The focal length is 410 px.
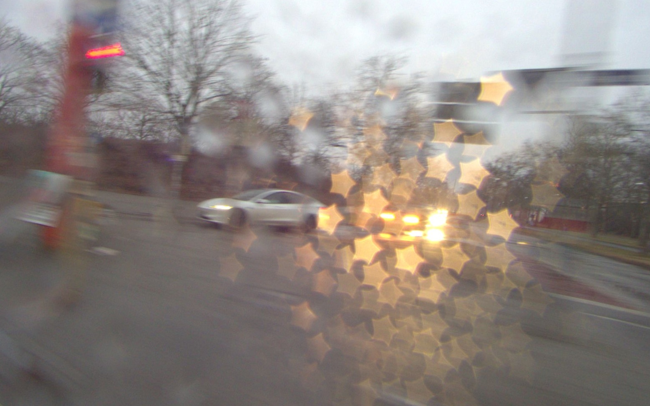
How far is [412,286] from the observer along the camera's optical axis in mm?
7831

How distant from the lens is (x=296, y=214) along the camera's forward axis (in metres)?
14.4

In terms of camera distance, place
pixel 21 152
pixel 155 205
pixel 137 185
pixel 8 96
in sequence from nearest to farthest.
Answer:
pixel 155 205 < pixel 137 185 < pixel 21 152 < pixel 8 96

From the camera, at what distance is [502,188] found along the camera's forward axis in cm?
7009

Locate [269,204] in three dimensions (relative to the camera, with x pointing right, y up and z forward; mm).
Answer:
(-1865, -46, 13855)

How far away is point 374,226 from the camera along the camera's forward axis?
75.5 feet

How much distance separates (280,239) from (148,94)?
62.5 ft

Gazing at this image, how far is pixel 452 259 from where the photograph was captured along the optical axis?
459 inches

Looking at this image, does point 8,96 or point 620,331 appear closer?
point 620,331

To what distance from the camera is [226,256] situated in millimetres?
8342

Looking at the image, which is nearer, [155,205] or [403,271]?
[403,271]

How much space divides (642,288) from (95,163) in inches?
1009

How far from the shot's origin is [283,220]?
1409 cm

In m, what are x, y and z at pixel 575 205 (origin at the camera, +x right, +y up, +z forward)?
(3.24, -0.03, 5.41)

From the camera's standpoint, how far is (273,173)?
35416mm

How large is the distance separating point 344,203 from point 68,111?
47.4 metres

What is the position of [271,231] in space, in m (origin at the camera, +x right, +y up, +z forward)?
(-1.85, -0.95, 14.22)

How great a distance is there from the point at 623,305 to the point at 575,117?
528 cm

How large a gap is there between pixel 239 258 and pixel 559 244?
18.7ft

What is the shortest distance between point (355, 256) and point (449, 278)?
7.95ft

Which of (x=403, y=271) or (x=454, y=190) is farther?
(x=454, y=190)

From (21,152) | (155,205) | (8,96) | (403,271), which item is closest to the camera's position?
(403,271)

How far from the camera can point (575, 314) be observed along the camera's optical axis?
7233mm
